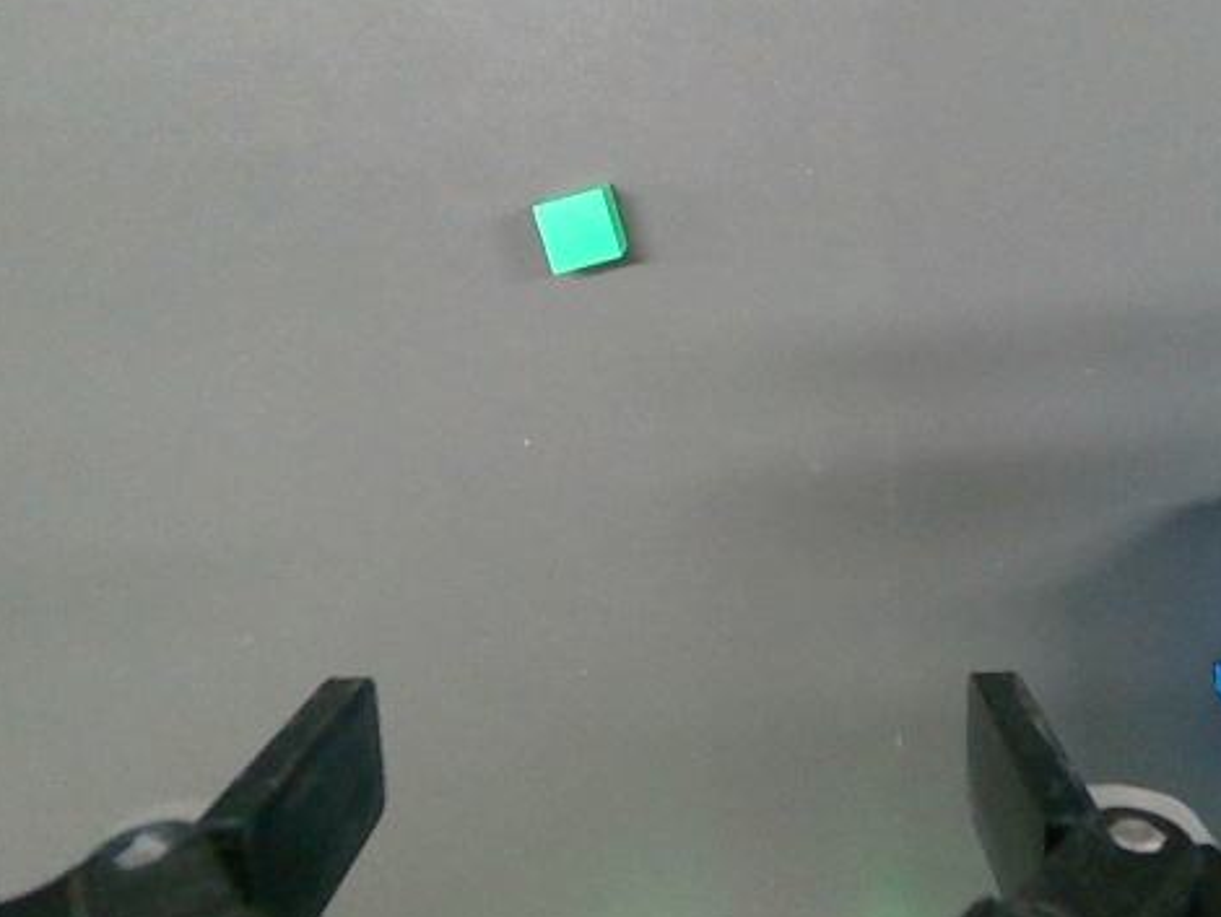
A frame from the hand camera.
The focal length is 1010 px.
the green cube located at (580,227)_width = 3.9 cm
